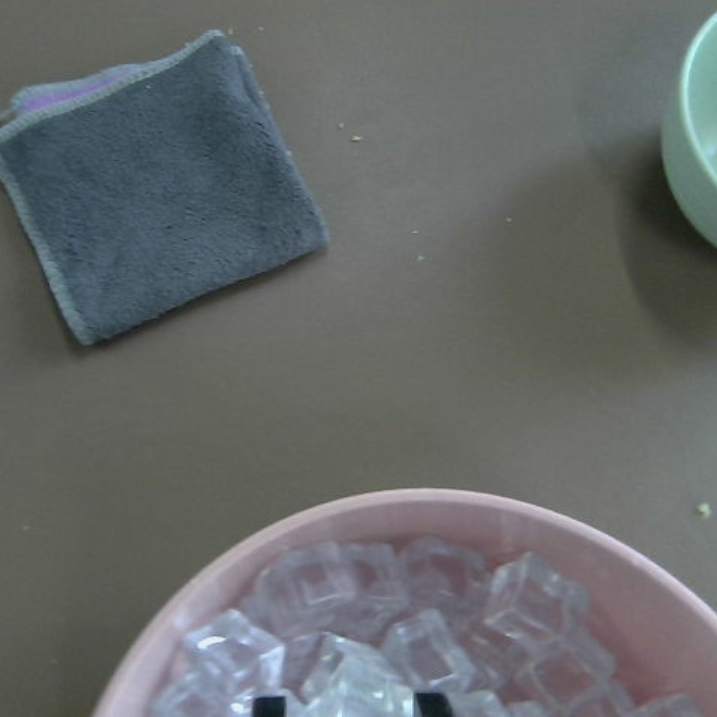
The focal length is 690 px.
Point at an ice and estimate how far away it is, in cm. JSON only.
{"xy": [418, 646], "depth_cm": 22.1}
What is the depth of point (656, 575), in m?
0.194
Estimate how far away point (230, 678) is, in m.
0.205
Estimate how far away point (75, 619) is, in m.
0.279
